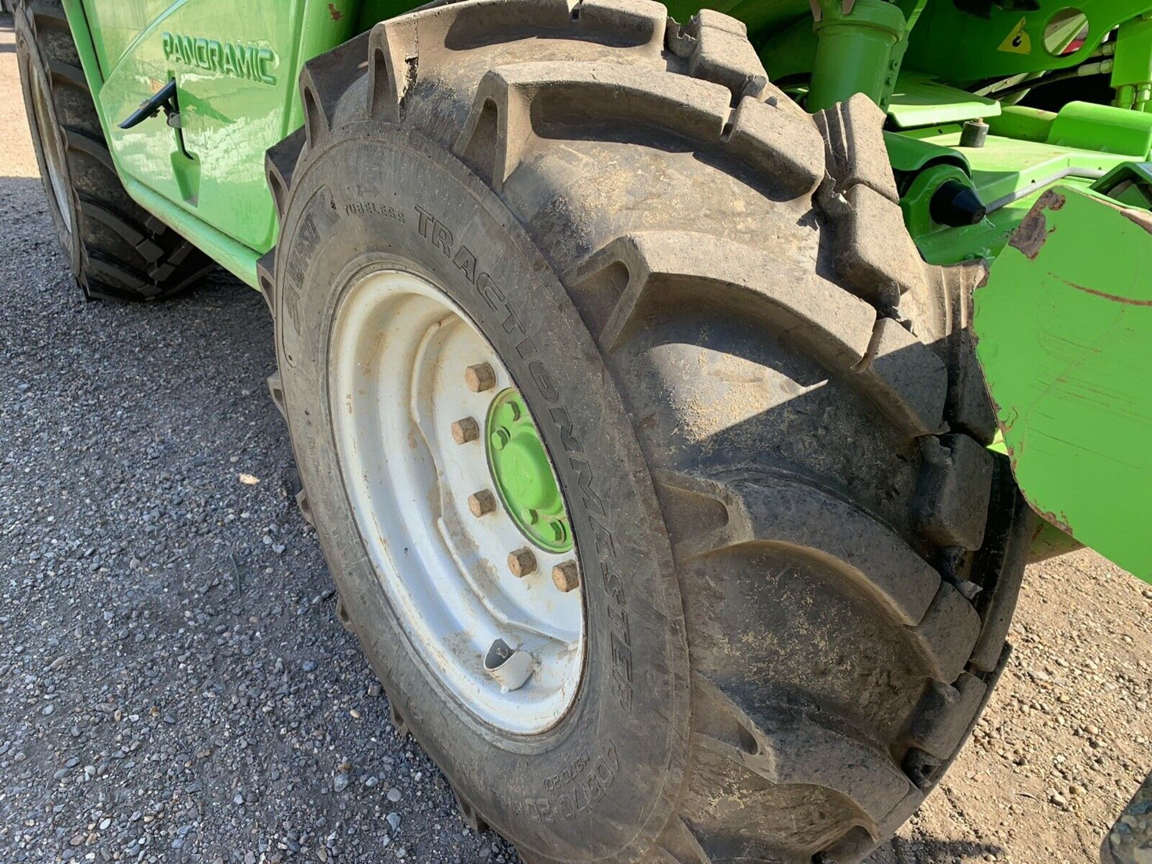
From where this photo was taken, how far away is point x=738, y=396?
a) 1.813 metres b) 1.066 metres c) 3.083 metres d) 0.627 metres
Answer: b) 1.066 metres
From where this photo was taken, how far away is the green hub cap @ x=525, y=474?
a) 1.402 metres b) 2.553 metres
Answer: a) 1.402 metres
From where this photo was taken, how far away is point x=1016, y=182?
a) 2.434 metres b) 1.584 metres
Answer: b) 1.584 metres
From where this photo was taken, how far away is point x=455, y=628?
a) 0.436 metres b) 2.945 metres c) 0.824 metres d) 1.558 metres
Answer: d) 1.558 metres
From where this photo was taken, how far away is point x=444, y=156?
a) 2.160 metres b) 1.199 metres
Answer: b) 1.199 metres
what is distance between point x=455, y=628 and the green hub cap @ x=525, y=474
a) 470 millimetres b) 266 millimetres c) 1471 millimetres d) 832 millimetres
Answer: b) 266 millimetres
